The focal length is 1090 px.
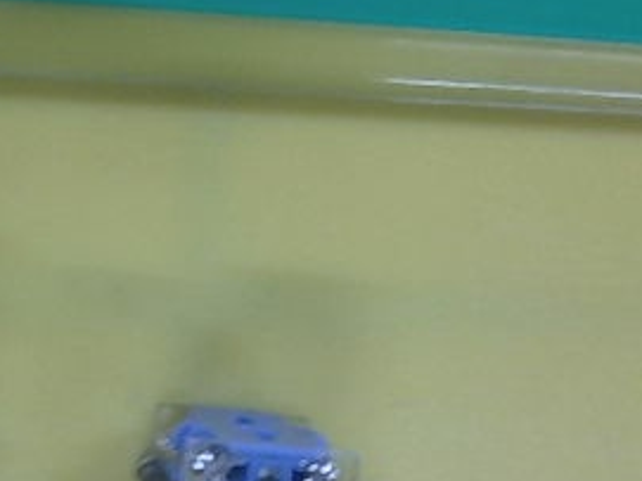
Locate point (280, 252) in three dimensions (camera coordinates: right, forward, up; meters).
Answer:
(-0.008, 0.221, -0.002)

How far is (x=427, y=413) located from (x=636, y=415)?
1.96 inches

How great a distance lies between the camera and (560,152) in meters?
0.237

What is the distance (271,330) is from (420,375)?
0.114 feet

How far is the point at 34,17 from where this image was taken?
18.1cm

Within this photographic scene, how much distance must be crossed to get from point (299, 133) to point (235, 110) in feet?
0.046

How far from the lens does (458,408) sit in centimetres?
24.0

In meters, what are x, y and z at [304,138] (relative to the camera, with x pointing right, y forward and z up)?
(-0.003, 0.219, 0.020)

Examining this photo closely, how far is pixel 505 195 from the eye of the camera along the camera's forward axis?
23.5 cm

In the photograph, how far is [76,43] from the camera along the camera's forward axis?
19.4 cm

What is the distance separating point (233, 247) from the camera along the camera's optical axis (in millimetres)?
218

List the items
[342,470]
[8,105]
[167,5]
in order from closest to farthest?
[167,5] < [8,105] < [342,470]

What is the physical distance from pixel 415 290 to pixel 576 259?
1.45 inches

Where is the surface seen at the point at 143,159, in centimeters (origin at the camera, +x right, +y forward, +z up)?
(-3.4, 20.9, 1.6)

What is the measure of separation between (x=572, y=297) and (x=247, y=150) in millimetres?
79

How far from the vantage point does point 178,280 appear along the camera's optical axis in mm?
215

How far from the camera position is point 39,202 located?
0.668 feet

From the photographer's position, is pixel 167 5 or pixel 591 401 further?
pixel 591 401

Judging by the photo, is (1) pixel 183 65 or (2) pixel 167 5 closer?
(2) pixel 167 5

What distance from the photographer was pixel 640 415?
0.254m

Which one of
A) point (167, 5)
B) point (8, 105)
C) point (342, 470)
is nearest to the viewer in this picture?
point (167, 5)

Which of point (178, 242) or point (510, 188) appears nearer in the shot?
point (178, 242)

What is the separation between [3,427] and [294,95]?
87 mm
